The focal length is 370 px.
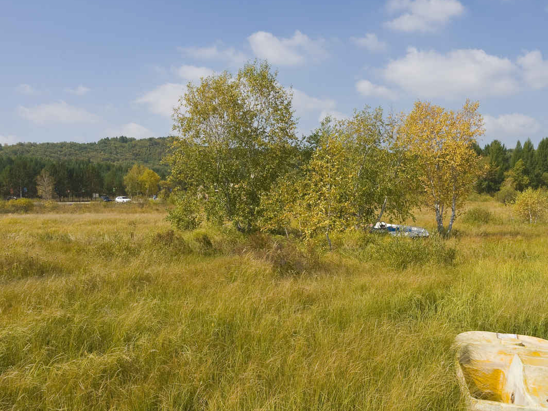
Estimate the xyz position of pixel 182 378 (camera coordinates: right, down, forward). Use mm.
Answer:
(-837, 1601, 3449)

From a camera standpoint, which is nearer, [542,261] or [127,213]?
[542,261]

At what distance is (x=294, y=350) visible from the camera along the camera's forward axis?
12.7ft

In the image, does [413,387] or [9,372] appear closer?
[413,387]

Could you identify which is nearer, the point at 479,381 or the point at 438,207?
the point at 479,381

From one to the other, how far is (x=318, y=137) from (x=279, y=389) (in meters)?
12.4

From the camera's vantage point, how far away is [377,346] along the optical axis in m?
3.92

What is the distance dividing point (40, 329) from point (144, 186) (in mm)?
80362

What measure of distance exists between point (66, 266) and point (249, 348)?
19.8 feet

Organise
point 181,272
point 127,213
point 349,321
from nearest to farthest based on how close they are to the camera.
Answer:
point 349,321
point 181,272
point 127,213

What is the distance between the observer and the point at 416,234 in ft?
44.1

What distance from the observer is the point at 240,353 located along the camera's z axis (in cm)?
393

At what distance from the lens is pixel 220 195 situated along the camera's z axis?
13.8 metres

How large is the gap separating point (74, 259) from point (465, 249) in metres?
10.8

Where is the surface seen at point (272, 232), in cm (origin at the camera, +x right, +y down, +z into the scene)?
(-2, 114, 1549)

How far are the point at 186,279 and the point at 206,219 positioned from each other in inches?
297

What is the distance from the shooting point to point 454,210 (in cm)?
1629

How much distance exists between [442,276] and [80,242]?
1048 cm

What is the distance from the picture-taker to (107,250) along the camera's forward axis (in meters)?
10.1

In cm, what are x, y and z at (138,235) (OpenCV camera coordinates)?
(-468, 106, 1341)

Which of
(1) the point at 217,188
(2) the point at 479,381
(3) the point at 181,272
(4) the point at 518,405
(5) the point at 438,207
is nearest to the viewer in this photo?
(4) the point at 518,405

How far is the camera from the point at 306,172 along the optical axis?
42.1 feet

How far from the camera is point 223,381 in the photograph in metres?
3.36
